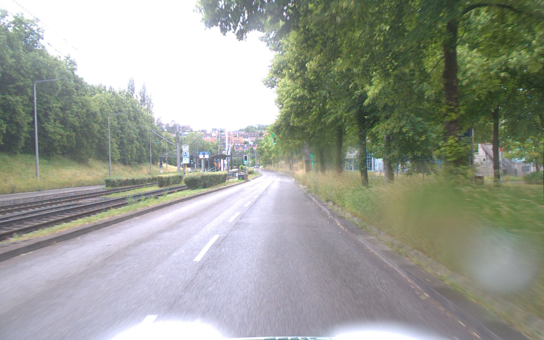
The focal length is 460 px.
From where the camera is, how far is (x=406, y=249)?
796 centimetres

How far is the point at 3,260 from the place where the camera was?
25.2ft

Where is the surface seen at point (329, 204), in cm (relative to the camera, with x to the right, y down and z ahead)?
(227, 152, 1981)

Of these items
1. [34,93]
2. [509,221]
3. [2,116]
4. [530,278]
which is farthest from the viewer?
[34,93]

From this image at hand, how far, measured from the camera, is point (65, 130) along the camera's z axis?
66247 mm

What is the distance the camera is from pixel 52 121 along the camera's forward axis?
58928 mm

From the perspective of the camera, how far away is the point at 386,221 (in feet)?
32.3

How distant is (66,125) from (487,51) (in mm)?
64719

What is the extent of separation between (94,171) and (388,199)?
69010 mm

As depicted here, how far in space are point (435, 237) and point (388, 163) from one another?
533 inches

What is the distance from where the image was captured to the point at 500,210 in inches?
230

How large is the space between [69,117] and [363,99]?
57.1 m

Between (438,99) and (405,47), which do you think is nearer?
(405,47)

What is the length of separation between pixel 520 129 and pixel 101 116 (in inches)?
2608

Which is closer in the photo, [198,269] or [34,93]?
[198,269]

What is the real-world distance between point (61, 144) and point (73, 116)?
693cm

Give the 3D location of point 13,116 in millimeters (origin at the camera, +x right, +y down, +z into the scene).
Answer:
(-28440, -5205, 49516)

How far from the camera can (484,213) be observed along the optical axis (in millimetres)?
5684

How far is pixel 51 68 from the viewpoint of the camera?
58.3 m

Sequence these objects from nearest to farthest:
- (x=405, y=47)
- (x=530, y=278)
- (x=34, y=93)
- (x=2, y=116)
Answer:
(x=530, y=278) → (x=405, y=47) → (x=2, y=116) → (x=34, y=93)

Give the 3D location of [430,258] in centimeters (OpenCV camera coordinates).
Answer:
(237, 133, 703)

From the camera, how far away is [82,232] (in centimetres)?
1092

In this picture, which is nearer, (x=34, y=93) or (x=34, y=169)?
(x=34, y=169)
